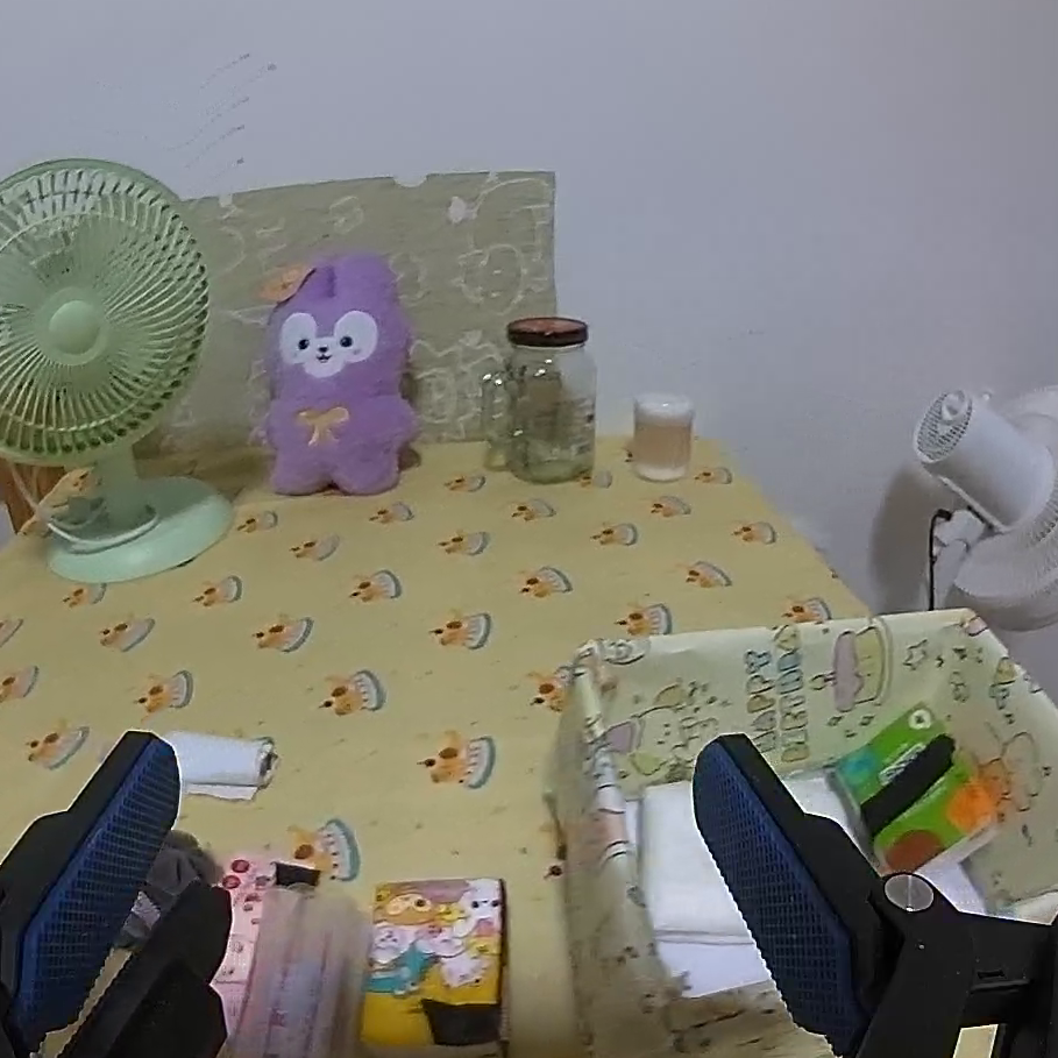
If we keep only the pixel columns to the right of the white fan seen at <1044, 471>'s center, is the green fan seen at <62, 309>'s center kept?
Answer:
No.
Would a gripper entering from the left border of the photo reach the white fan seen at <1044, 471> sooner than one entering from the right border?
Answer:
No.
If the green fan seen at <62, 309> and the purple plush bunny seen at <339, 419> were towed in a line straight toward the camera, would the green fan seen at <62, 309> be in front?
Answer:
Yes.
To guide a person at the camera from the purple plush bunny seen at <339, 419> to the green fan seen at <62, 309>, do I say go right or left?
Answer:
Left.
Under the rule 'ignore the purple plush bunny seen at <339, 419> unless it is the nearer of it and the green fan seen at <62, 309> to the lens', is the purple plush bunny seen at <339, 419> ignored?
Answer:
Yes.
Scanning the photo from its right edge to its left, does the centre come before or after the purple plush bunny seen at <339, 419>?
Answer:
Before.
